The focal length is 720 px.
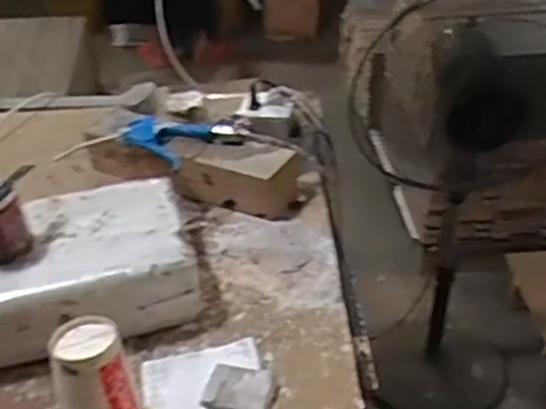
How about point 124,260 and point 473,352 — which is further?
point 473,352

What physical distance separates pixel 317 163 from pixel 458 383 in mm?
852

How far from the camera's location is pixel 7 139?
1.257 meters

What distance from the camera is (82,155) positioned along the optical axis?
3.791 feet

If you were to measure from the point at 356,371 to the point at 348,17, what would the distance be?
6.465 feet

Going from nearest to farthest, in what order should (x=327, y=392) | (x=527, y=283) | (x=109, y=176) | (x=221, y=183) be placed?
(x=327, y=392), (x=221, y=183), (x=109, y=176), (x=527, y=283)

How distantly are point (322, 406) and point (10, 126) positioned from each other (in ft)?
2.642

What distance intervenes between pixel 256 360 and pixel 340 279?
16.5 cm

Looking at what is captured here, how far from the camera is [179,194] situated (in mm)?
1068

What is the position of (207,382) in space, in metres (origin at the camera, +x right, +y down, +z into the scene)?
(-0.071, 0.192, 0.780)

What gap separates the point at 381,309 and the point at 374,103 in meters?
0.768

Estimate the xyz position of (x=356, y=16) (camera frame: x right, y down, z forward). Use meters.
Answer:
(0.290, -0.648, 2.492)

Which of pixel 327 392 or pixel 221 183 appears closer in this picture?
pixel 327 392

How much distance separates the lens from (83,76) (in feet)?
8.515

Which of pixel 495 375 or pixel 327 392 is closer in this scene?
pixel 327 392

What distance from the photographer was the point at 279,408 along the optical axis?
29.49 inches

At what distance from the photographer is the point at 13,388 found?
811mm

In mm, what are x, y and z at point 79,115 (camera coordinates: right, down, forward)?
(-327, -151, 1247)

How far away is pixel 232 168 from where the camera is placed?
100.6 centimetres

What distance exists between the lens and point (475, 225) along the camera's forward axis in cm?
193.9

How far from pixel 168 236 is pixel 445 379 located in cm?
103.9

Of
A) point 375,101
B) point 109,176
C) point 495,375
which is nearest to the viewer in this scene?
point 109,176

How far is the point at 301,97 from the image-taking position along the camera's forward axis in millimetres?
1212
